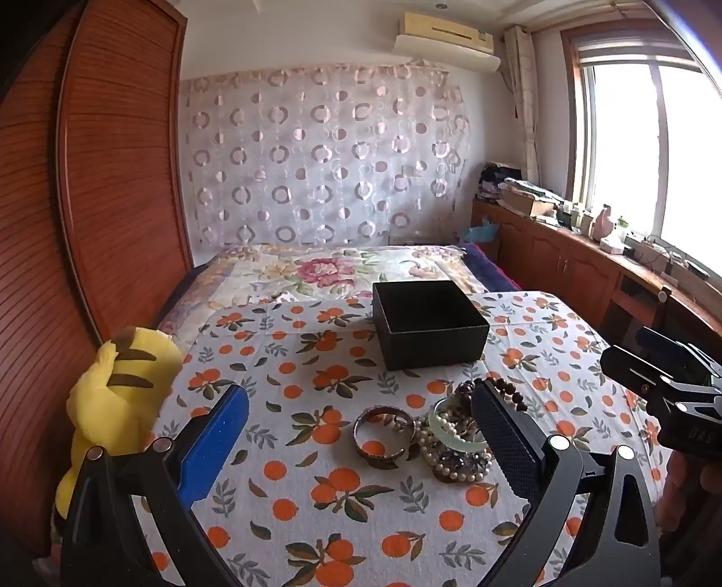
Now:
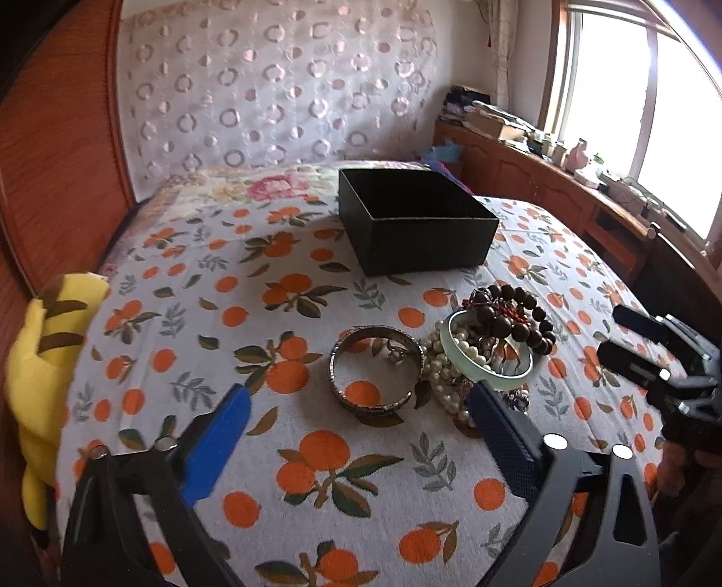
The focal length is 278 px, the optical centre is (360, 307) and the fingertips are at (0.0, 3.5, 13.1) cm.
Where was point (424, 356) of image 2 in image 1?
[416, 428]
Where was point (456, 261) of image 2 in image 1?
[457, 358]
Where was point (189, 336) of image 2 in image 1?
[259, 401]
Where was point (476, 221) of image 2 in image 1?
[470, 330]
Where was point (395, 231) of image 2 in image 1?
[407, 340]
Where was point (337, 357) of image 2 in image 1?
[360, 424]
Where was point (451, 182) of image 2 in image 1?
[460, 293]
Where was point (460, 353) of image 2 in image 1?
[439, 427]
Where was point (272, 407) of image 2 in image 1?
[314, 451]
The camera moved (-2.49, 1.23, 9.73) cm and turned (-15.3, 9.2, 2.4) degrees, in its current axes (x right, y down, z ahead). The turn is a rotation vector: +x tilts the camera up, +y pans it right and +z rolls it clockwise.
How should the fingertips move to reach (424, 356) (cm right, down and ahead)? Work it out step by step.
Match in image 1: (416, 428)
Lens distortion: too large to triangulate
Estimated depth ≈ 17.8 cm
Right of the camera ≈ 4.2 cm
Down from the camera ≈ 3.3 cm
From the fingertips = (right, down, depth) − fingertips = (4.2, 3.3, 17.8) − (0.0, 3.5, 13.1) = (4.2, -0.2, 4.7) cm
If I closed now, would that point be between the fingertips? no
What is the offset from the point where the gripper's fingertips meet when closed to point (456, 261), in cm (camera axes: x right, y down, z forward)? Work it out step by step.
Match in image 1: (457, 358)
Lens distortion: small
Without the rotation = (457, 358) rotated by (15.3, -9.2, -2.4) degrees = (409, 279)
Disparity in x = 409 − 456 = -47 px
Pixels from centre = 409 − 360 = 49 px
Depth = (focal length × move right − pixels from centre × move ahead) ÷ disparity = (278 × (-2.49) − 49 × 9.73) ÷ (-47) = (-692.22 − 476.77) ÷ (-47) = -1168.99 ÷ (-47) = 24.9 cm
Right of the camera ≈ 9.0 cm
Down from the camera ≈ -4.3 cm
From the fingertips = (right, down, depth) − fingertips = (9.0, -4.3, 24.9) − (0.0, 3.5, 13.1) = (9.0, -7.8, 11.8) cm
If I closed now, would that point be between the fingertips? no
